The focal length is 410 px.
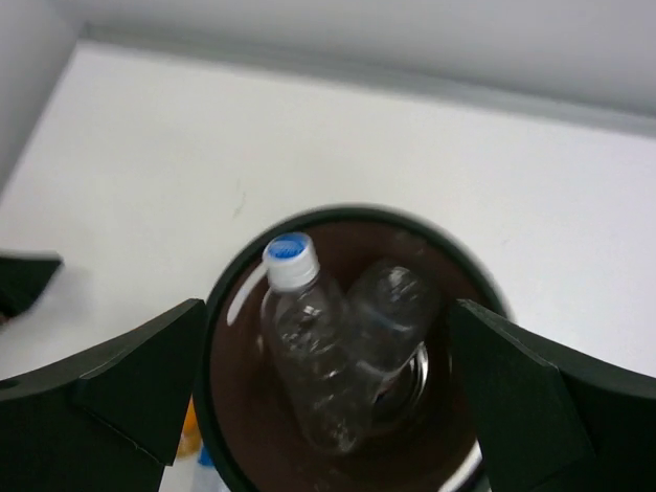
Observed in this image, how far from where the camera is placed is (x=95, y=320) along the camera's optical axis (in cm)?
52.5

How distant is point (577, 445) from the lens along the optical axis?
0.073 m

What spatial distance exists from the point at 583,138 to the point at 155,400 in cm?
59.2

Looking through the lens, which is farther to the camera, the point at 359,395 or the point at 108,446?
the point at 359,395

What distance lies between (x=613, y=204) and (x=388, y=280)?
36.6 centimetres

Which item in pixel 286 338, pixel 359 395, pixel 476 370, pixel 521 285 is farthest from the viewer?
pixel 521 285

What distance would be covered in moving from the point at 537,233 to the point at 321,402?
0.346m

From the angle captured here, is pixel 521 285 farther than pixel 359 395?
Yes

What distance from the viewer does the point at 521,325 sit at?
0.466 metres

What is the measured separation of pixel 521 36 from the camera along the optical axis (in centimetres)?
49.3

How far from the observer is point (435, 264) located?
0.272m

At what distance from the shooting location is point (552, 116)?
54.9 cm

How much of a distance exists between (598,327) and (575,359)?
0.451 metres

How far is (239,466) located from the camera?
0.778 feet

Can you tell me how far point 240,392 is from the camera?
11.06 inches

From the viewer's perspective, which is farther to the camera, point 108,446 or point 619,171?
point 619,171

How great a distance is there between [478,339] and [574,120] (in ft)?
1.797

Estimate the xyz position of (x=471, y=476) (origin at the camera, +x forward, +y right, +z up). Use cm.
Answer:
(23.0, 8.2, -13.2)

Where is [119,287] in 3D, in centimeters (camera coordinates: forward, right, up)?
(53.5, -27.0, -5.4)

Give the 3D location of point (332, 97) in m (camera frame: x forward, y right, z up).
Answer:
(0.583, 0.006, 0.209)

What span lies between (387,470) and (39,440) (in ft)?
0.954

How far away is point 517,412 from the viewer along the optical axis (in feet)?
0.314

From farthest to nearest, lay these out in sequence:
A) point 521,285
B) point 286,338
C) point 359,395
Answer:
1. point 521,285
2. point 359,395
3. point 286,338
